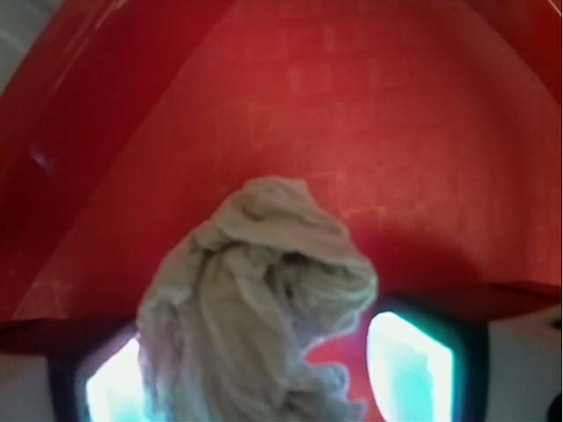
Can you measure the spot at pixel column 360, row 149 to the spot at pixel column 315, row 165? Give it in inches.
0.5
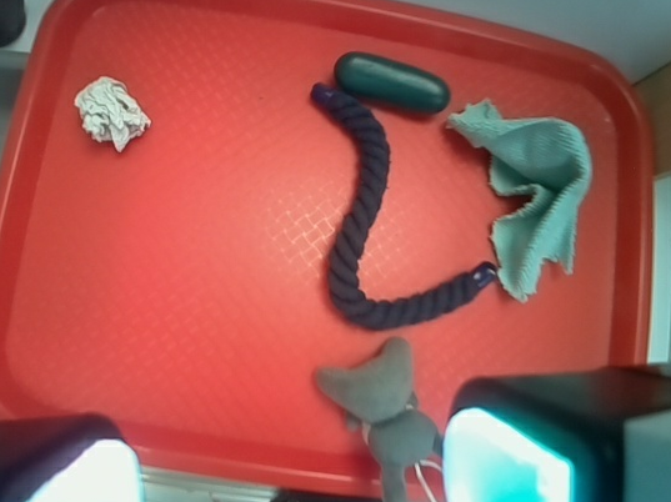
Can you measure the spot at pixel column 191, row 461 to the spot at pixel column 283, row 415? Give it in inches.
2.2
